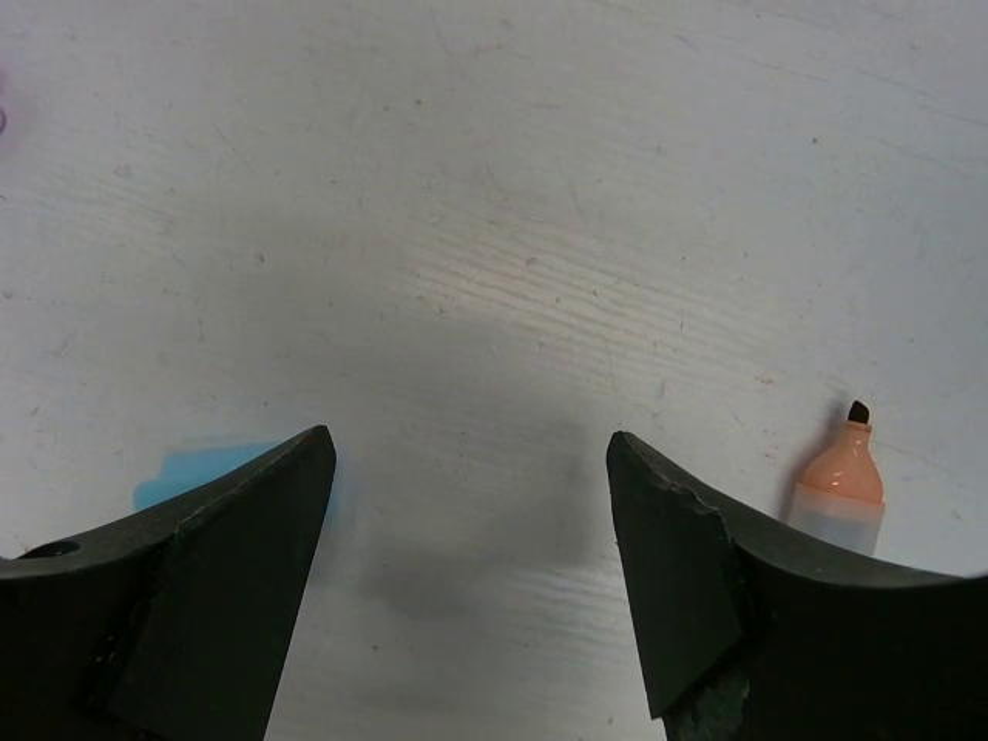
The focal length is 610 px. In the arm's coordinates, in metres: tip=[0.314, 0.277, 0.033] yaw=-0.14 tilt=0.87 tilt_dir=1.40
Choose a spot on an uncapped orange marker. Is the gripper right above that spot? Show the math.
Uncapped orange marker: pixel (842, 482)
Where the gripper would land: (469, 438)
Gap right in the image: about 0.100 m
Gap up in the image: about -0.010 m
Image right, in the arm's axes = (cos(yaw), sin(yaw)) = (cos(-0.14), sin(-0.14)) = (0.990, -0.140)
Image up, in the arm's axes = (-sin(yaw), cos(yaw)) = (0.140, 0.990)
Move = gap right * image right + gap up * image up = 0.100 * (0.990, -0.140) + (-0.010) * (0.140, 0.990) = (0.098, -0.024) m
Target = tip + move = (0.314, 0.277) + (0.098, -0.024) = (0.412, 0.253) m
Length of the move = sqrt(0.098^2 + (-0.024)^2) = 0.101 m
Lined up (within 0.02 m)? 0.101 >= 0.02, so no
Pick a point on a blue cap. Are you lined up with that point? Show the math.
Blue cap: pixel (201, 463)
Where the gripper would land: (469, 438)
Gap right in the image: about -0.072 m
Gap up in the image: about -0.007 m
Image right, in the arm's axes = (cos(yaw), sin(yaw)) = (cos(-0.14), sin(-0.14)) = (0.990, -0.140)
Image up, in the arm's axes = (-sin(yaw), cos(yaw)) = (0.140, 0.990)
Move = gap right * image right + gap up * image up = -0.072 * (0.990, -0.140) + (-0.007) * (0.140, 0.990) = (-0.072, 0.003) m
Target = tip + move = (0.314, 0.277) + (-0.072, 0.003) = (0.242, 0.280) m
Length of the move = sqrt((-0.072)^2 + 0.003^2) = 0.072 m
Lined up (within 0.02 m)? 0.072 >= 0.02, so no
